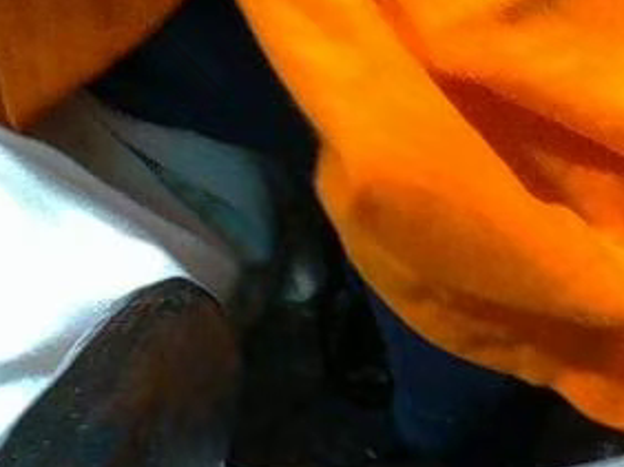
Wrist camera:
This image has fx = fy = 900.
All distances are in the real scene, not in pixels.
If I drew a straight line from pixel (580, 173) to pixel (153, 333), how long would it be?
0.075 m
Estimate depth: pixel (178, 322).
0.095 m
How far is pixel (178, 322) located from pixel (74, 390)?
0.016 m
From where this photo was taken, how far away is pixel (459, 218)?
0.119 m
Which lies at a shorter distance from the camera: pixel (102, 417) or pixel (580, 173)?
pixel (102, 417)
